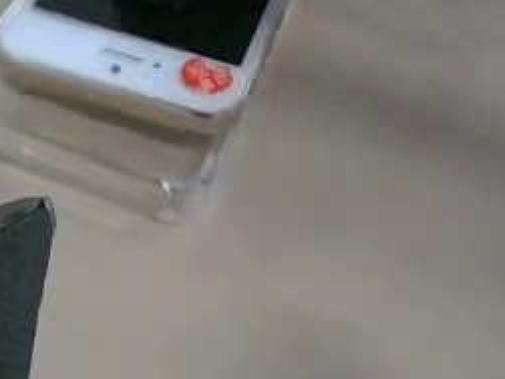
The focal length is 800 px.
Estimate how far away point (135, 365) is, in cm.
13.3
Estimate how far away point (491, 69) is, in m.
0.215
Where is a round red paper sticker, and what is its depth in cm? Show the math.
Pixel: (202, 75)
Endpoints: (181, 70), (232, 84)
Span in pixels = √((232 - 181)² + (84 - 70)²) = 53 px
Actual span ≈ 1.1 cm
Distance from the camera = focal length × actual span / span in pixels = 800 × 1.1 / 53 = 16.6 cm
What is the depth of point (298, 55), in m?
0.199
